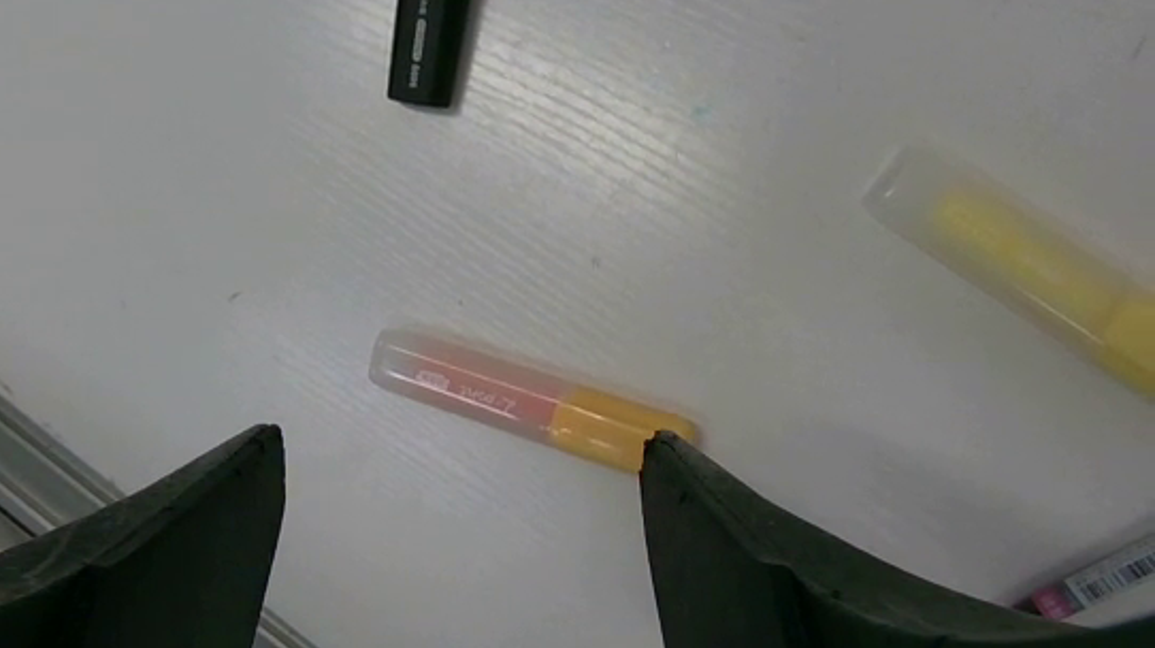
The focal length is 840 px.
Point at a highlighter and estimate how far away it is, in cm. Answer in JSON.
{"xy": [461, 378], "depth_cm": 30.0}
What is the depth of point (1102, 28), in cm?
23.4
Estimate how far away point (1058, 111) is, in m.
0.239
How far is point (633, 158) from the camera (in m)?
0.282
